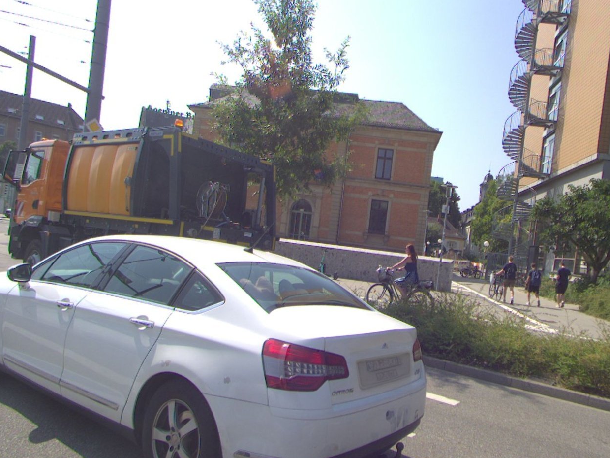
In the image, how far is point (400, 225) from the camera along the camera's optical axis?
3858 cm

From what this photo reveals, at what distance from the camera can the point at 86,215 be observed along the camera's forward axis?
917 cm

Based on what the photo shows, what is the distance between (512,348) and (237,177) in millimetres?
5922

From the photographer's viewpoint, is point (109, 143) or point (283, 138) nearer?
point (109, 143)

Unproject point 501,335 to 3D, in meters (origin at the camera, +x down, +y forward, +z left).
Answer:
(1.60, 7.28, -3.08)

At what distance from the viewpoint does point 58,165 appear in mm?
10540

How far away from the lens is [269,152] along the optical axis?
1077cm

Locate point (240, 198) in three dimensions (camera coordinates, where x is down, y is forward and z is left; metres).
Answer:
(-0.56, 9.80, 1.24)

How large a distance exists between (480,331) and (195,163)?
5.73 metres

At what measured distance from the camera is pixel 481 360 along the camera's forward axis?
7.45 meters

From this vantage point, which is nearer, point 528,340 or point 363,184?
point 528,340

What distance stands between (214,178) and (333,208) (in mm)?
29650

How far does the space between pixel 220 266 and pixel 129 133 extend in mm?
6221

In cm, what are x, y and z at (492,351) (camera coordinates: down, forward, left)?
(182, 718, -291)

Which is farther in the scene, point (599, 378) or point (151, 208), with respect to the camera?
point (151, 208)

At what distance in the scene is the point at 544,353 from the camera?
7.10 metres

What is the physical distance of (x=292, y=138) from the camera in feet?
34.5

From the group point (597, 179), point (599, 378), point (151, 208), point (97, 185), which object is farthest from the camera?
point (597, 179)

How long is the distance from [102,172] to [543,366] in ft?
26.5

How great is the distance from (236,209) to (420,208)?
99.7 ft

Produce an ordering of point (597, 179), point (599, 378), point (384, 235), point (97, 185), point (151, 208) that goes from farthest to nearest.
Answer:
1. point (384, 235)
2. point (597, 179)
3. point (97, 185)
4. point (151, 208)
5. point (599, 378)

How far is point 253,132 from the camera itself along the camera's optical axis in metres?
10.9

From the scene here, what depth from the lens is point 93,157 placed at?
925 centimetres
